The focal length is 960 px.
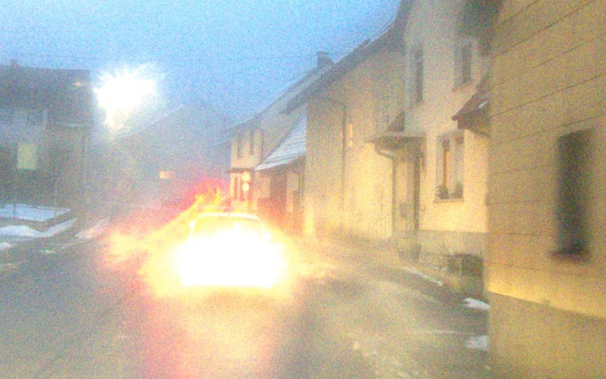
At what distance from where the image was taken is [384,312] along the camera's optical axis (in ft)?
53.0

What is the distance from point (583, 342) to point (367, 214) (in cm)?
2697

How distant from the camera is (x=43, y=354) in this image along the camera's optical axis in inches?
379

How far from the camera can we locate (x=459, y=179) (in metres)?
25.0

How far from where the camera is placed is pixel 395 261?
2737cm

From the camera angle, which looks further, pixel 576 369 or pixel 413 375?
pixel 413 375

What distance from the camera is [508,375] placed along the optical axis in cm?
855

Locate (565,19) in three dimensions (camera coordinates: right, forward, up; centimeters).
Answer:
(199, 750, 123)

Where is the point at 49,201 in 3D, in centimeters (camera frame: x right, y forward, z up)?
(-1503, 5612, -64)

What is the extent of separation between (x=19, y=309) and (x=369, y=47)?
18130 millimetres

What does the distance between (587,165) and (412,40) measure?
2204 cm

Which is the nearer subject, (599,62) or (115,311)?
(599,62)

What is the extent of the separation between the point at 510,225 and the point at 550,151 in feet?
3.65

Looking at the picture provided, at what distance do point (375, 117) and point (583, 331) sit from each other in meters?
26.7

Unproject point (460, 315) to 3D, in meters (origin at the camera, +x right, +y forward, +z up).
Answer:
(2.92, 18.16, -2.24)

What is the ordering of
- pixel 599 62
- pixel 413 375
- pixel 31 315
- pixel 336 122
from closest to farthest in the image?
pixel 599 62 < pixel 413 375 < pixel 31 315 < pixel 336 122

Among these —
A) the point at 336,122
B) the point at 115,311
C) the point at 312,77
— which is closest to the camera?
the point at 115,311

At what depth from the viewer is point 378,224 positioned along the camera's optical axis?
32651 millimetres

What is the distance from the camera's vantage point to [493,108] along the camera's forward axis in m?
9.03

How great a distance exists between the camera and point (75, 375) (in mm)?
8453

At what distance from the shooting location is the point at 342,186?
38.4 metres

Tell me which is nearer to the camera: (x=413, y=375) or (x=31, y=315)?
(x=413, y=375)

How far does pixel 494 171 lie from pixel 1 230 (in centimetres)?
3124
